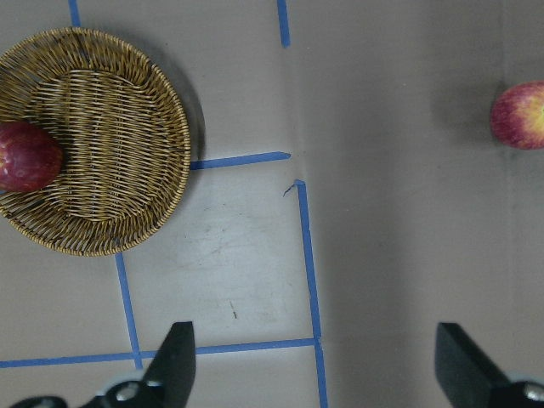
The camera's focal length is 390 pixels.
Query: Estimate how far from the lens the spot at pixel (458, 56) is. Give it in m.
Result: 0.434 metres
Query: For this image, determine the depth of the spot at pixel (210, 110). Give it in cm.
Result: 45.5 centimetres
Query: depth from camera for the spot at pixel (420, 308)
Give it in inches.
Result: 18.8 inches
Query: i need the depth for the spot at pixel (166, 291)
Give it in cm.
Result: 49.0 centimetres
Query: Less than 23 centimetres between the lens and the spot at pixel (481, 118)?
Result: No
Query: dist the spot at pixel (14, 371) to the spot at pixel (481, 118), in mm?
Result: 665 millimetres
